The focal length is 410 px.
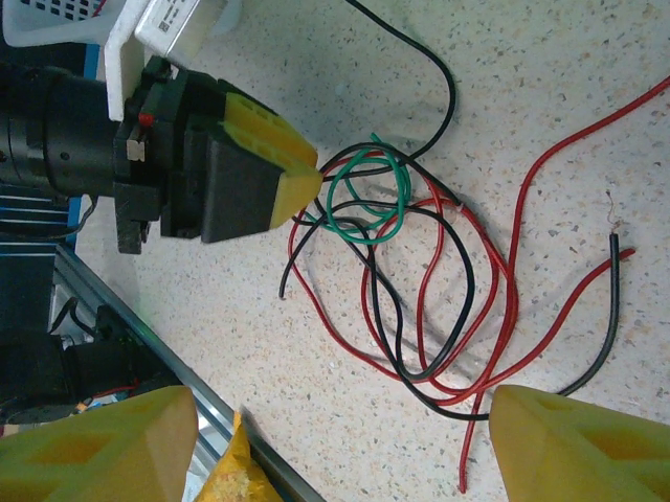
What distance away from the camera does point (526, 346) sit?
20.6cm

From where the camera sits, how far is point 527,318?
20.6 centimetres

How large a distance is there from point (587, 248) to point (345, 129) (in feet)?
0.542

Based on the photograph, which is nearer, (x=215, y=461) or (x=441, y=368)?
(x=441, y=368)

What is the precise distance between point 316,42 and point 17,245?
60.4cm

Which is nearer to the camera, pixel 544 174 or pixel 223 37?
pixel 544 174

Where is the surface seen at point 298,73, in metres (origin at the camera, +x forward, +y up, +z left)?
(0.308, 0.137, 0.028)

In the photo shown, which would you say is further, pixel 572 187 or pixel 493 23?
pixel 493 23

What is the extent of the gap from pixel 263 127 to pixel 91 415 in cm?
18.4

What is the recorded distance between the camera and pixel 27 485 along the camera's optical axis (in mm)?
59

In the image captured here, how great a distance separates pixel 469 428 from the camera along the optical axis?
0.730 feet

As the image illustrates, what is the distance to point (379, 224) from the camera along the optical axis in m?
0.260

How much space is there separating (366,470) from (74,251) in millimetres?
593

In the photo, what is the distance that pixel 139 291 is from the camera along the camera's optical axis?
47.9cm

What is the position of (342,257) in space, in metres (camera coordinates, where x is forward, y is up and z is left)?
(0.282, -0.002, -0.004)

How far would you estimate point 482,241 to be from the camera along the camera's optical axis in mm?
217

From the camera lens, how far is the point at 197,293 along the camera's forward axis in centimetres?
39.9

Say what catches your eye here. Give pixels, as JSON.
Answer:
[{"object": "cables", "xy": [419, 283]}]
